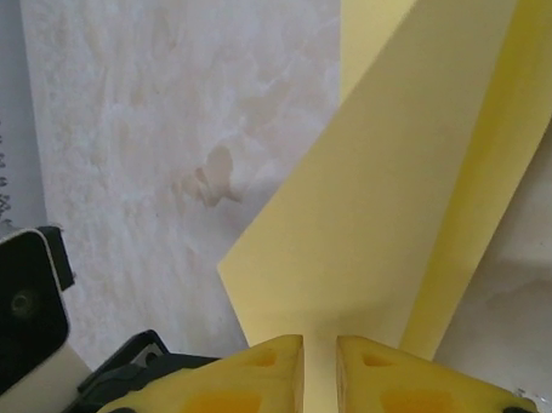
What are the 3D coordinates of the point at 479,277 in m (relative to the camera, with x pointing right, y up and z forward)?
(0.050, -0.017, 0.113)

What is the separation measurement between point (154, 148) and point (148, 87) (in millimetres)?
36

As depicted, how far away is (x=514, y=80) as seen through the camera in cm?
8.6

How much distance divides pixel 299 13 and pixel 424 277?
10.0 cm

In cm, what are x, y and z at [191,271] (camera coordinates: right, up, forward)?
(-4.5, -3.5, 26.5)

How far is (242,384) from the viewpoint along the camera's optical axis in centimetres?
7.3

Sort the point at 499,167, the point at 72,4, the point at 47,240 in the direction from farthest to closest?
the point at 72,4
the point at 47,240
the point at 499,167

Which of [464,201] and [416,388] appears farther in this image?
[464,201]

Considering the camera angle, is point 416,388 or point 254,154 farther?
point 254,154

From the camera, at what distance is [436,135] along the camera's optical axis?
9.1 cm

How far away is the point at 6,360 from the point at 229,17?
0.144m

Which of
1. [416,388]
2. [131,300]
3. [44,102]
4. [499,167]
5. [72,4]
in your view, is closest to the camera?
[416,388]

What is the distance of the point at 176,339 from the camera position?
29.9 centimetres

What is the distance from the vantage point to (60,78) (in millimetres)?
487

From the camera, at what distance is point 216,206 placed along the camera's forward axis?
0.229 m

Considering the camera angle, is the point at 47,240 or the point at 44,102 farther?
the point at 44,102

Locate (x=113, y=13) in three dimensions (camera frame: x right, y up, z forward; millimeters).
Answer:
(-109, 130, 323)

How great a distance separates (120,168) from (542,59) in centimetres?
31.3

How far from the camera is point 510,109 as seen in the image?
0.088 m

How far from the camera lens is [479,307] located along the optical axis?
0.114 m

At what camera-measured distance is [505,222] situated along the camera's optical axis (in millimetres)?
105

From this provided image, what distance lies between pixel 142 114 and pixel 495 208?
0.802ft

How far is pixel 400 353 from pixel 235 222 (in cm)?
14.0
